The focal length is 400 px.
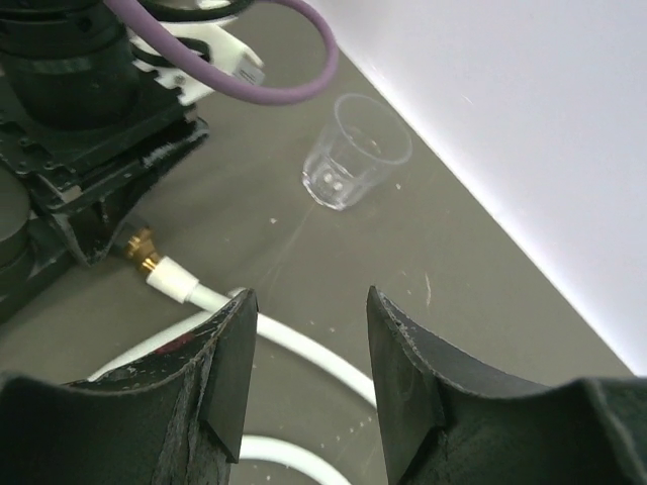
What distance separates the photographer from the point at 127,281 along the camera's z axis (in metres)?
0.283

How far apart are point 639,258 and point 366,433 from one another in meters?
0.429

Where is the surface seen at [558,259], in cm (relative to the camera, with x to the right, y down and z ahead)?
(33.1, 1.9, 55.3)

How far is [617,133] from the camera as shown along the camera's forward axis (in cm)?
45.3

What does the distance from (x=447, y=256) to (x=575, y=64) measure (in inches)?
10.38

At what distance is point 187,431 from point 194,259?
252 mm

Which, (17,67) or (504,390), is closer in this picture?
(504,390)

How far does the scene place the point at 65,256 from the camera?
250 millimetres

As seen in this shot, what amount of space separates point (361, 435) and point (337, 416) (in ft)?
0.081

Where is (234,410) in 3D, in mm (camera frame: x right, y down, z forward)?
(-25, 46, 111)

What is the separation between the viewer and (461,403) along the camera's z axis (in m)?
0.061

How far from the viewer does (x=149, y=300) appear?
11.14 inches

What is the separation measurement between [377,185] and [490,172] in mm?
199

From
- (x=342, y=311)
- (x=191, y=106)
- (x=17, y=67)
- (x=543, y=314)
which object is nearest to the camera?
(x=17, y=67)

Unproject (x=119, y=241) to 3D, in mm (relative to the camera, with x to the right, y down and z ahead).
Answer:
(-144, -3, 278)

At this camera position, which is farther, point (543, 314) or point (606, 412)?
point (543, 314)

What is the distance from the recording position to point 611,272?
0.520 m

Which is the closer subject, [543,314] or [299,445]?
[299,445]

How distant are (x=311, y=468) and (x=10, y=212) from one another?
23.7 centimetres

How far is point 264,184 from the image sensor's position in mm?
388

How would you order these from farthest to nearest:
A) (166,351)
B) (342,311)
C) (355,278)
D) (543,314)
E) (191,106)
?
1. (543,314)
2. (355,278)
3. (342,311)
4. (191,106)
5. (166,351)

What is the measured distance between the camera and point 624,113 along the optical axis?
0.441 metres

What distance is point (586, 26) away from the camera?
429 mm
